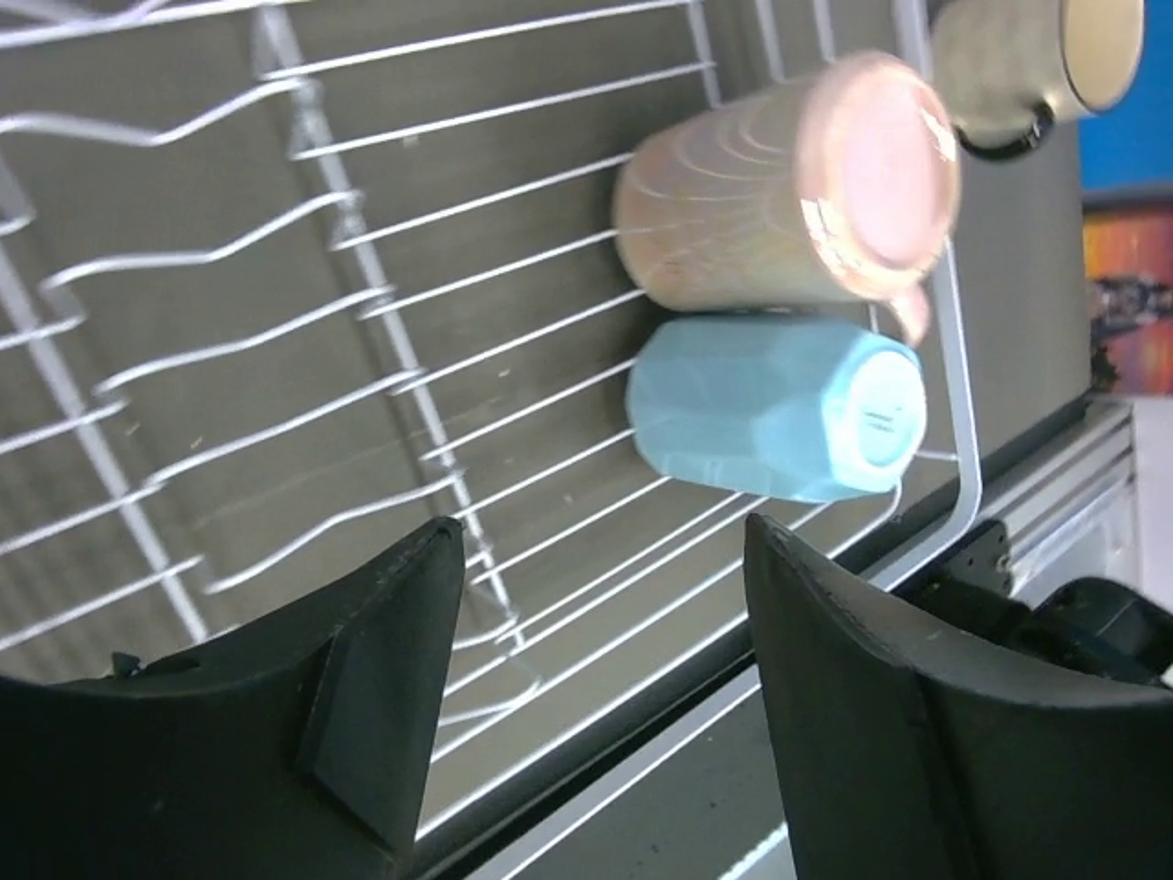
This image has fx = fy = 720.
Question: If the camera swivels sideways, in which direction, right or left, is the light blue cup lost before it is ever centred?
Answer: Left

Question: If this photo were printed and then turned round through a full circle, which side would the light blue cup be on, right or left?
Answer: Right

